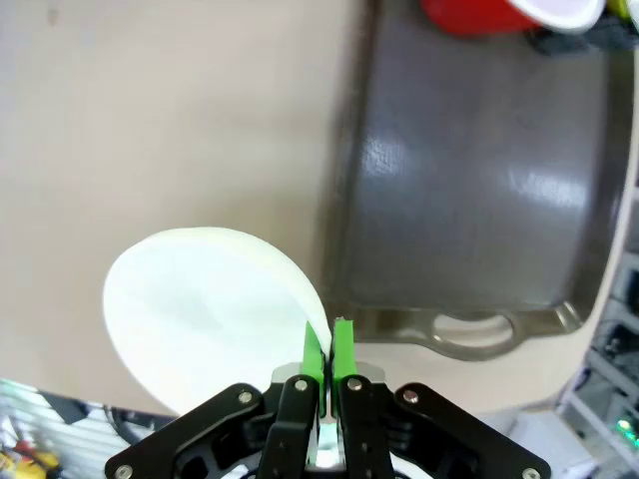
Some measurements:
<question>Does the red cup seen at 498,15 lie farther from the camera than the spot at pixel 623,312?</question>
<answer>No</answer>
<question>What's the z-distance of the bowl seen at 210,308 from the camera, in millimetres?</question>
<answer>159mm</answer>
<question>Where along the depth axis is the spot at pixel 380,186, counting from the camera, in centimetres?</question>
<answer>25.9cm</answer>
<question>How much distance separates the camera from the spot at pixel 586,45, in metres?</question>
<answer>0.191m</answer>
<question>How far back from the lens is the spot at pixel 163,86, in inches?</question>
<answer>8.7in</answer>
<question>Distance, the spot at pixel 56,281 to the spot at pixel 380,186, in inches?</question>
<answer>11.0in</answer>
